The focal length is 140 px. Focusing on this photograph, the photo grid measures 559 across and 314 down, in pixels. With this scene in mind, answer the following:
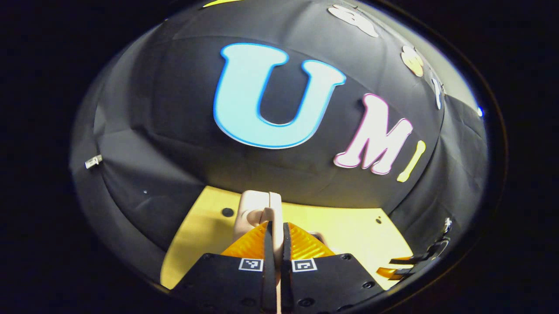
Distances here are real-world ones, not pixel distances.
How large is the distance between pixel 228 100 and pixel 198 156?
248 mm

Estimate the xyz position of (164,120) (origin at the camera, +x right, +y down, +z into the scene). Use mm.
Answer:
(-359, -140, 309)

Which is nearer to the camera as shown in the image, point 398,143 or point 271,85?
point 271,85

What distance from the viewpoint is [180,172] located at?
0.47m

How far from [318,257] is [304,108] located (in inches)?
14.30

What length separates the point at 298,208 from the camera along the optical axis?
629mm

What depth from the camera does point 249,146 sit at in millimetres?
396

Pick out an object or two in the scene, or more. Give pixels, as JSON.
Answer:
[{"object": "pink handle strap", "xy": [276, 217]}, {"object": "suitcase", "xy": [255, 209]}]

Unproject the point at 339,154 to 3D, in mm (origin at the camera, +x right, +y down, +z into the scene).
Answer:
(205, -21, 446)

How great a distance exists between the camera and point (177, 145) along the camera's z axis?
1.250 ft

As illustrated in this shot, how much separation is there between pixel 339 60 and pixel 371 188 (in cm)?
64.3

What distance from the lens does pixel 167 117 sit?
1.007ft

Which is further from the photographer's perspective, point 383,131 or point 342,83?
point 383,131

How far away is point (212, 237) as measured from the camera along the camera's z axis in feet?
1.21

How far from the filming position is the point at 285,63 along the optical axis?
283 millimetres

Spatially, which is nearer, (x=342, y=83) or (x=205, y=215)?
(x=342, y=83)

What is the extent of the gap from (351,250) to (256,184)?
21.52 inches

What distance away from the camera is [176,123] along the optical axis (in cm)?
32.4
